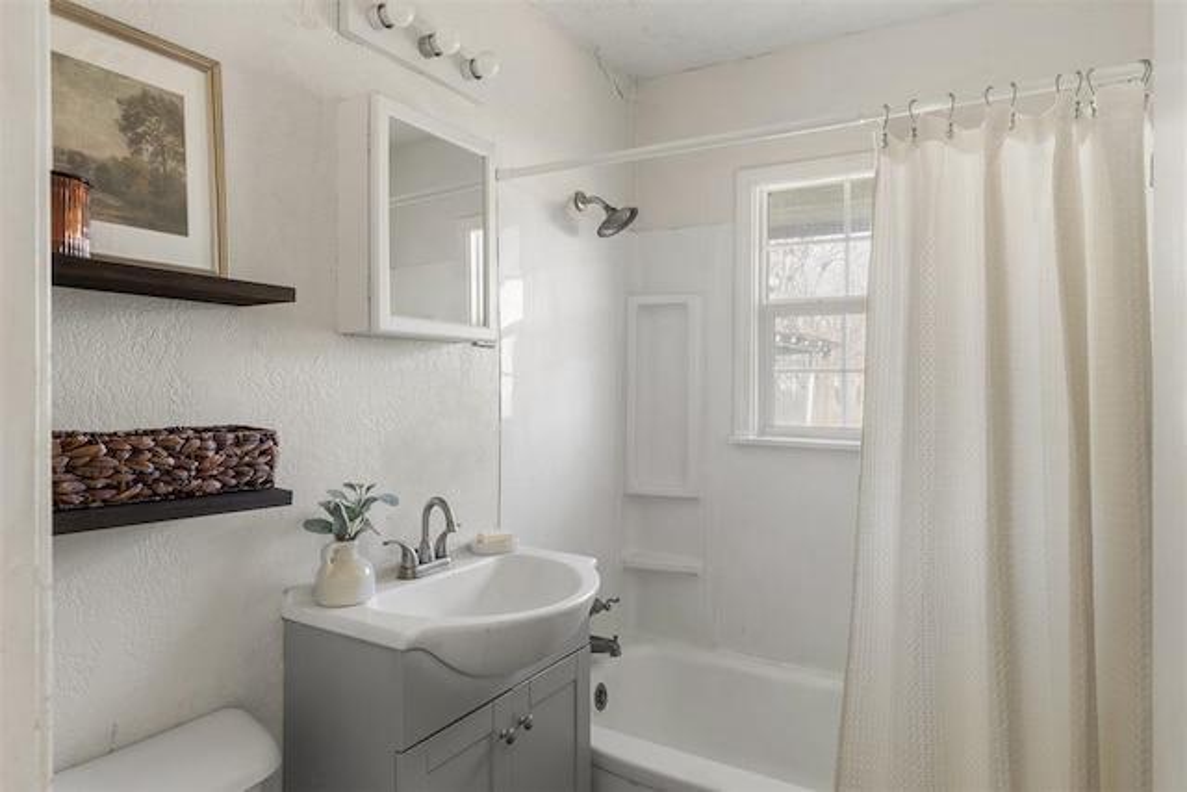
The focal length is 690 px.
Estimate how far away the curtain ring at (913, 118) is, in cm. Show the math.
Edge pixels: (911, 99), (913, 142)
Actual span ≈ 10.0 cm
Apparent span = √((913 − 911)² + (142 − 99)²) = 43 px
Depth = focal length × actual span / apparent span = 690 × 10.0 / 43 = 160.5 cm
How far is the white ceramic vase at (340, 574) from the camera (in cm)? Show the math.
Edge pixels: (344, 541), (344, 607)
Actual span ≈ 13.5 cm
Apparent span = 607 − 541 = 66 px
Depth = focal length × actual span / apparent span = 690 × 13.5 / 66 = 141.1 cm
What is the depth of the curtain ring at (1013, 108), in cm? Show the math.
Edge pixels: (1014, 81), (1012, 130)
Actual span ≈ 10.8 cm
Apparent span = √((1014 − 1012)² + (130 − 81)²) = 49 px
Depth = focal length × actual span / apparent span = 690 × 10.8 / 49 = 152.1 cm
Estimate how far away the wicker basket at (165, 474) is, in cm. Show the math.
Edge pixels: (52, 471), (277, 463)
Actual span ≈ 36.2 cm
Apparent span = √((277 − 52)² + (471 − 463)²) = 225 px
Depth = focal length × actual span / apparent span = 690 × 36.2 / 225 = 111.0 cm
